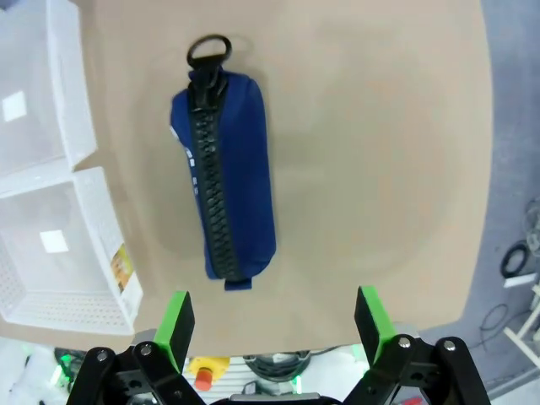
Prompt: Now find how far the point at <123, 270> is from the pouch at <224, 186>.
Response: Approximately 20.8 centimeters

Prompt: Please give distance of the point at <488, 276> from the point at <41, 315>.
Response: Approximately 203.9 centimeters

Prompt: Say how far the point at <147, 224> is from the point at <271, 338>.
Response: Approximately 24.6 centimeters

